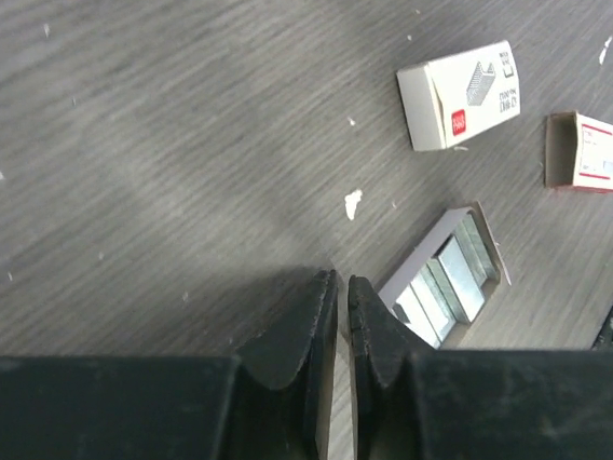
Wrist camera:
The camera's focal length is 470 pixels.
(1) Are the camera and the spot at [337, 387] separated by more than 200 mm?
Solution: no
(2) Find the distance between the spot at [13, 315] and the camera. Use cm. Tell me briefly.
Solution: The distance from the camera to the spot at [13, 315] is 10.4 cm.
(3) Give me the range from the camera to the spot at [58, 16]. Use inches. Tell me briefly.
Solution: The spot at [58, 16] is at a depth of 4.2 in.
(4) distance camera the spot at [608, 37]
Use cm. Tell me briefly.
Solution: The estimated depth of the spot at [608, 37] from the camera is 27.9 cm.
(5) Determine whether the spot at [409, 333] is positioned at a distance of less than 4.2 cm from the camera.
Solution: no
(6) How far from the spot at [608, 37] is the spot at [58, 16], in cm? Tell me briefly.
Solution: Measured point to point, the spot at [58, 16] and the spot at [608, 37] are 31.0 cm apart.
